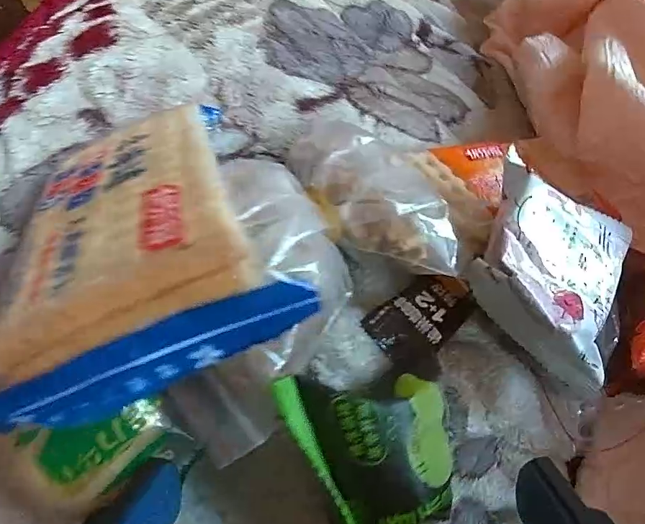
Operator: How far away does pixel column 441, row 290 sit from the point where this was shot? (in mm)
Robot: It's roughly 161 mm from the lens.
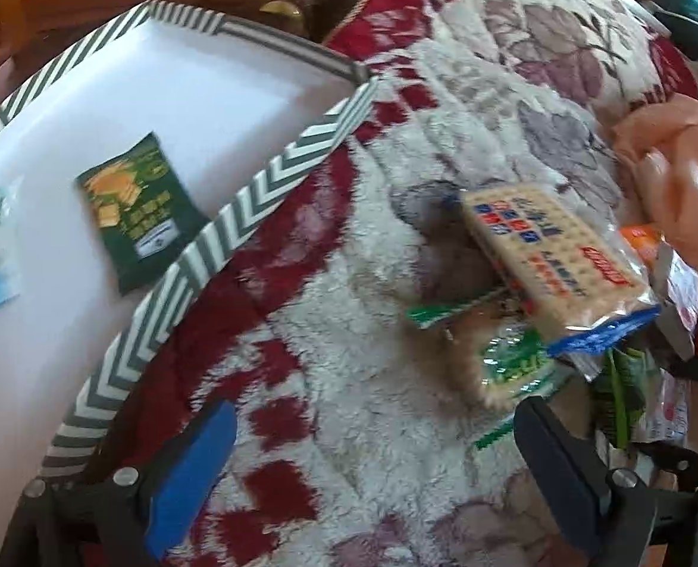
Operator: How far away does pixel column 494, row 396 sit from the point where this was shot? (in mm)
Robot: It's roughly 147 mm from the lens.
